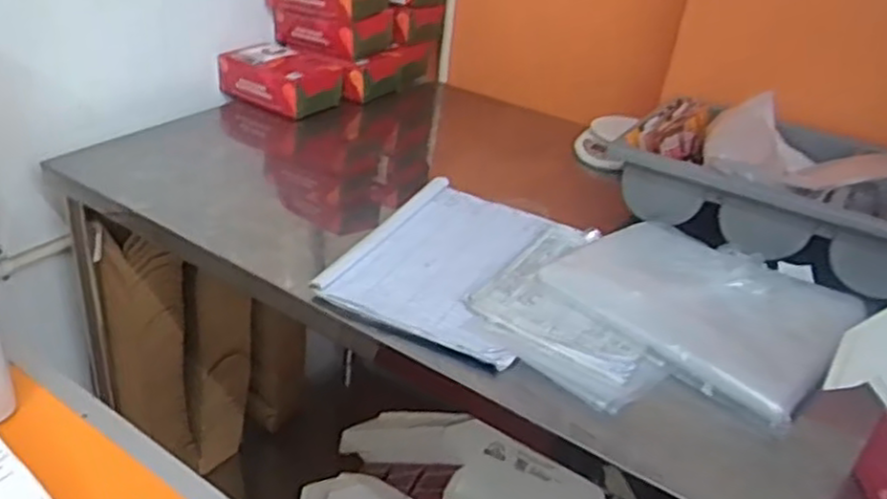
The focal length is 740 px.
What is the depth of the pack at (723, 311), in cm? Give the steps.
Endpoints: (554, 260), (820, 383)
Actual size ≈ 29.3 cm
Size in pixels = √((820 − 554)² + (383 − 260)²) = 293 px
Distance from the camera = focal length × actual size / size in pixels = 740 × 29.3 / 293 = 74.0 cm
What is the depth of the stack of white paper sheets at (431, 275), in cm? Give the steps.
Endpoints: (311, 282), (516, 357)
Actual size ≈ 23.5 cm
Size in pixels = √((516 − 311)² + (357 − 282)²) = 218 px
Distance from the camera = focal length × actual size / size in pixels = 740 × 23.5 / 218 = 79.8 cm
